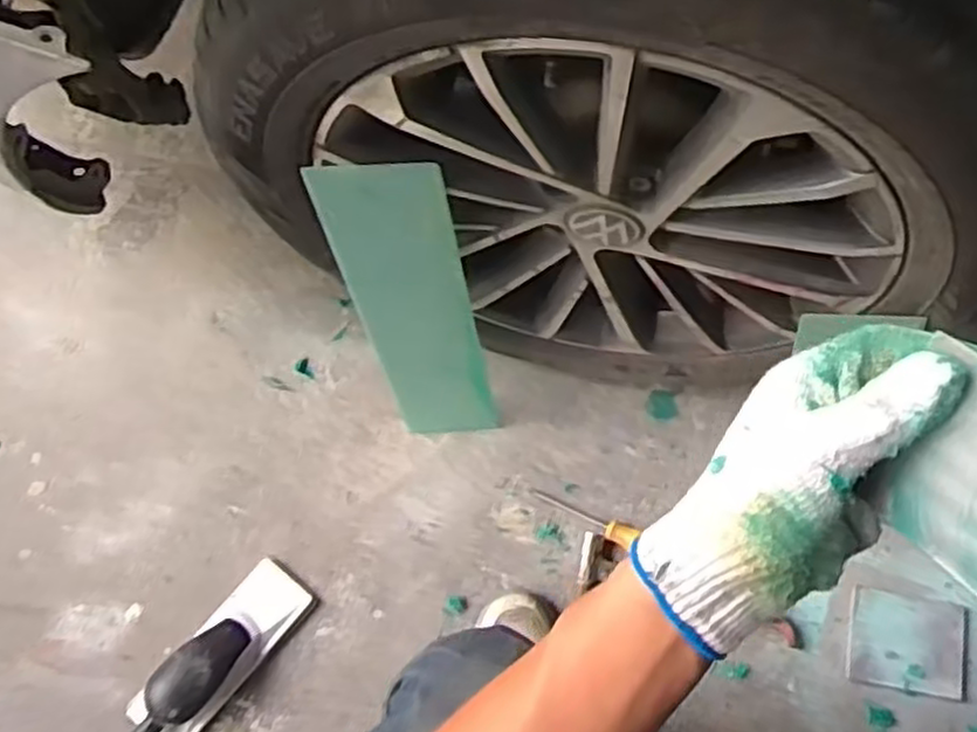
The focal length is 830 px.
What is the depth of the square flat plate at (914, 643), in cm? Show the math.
Edges: (848, 641), (966, 641)
Actual size ≈ 12.7 cm
Size in the image = 966 - 848 = 118 px
Depth = focal length × actual size / size in the image = 830 × 12.7 / 118 = 89.3 cm
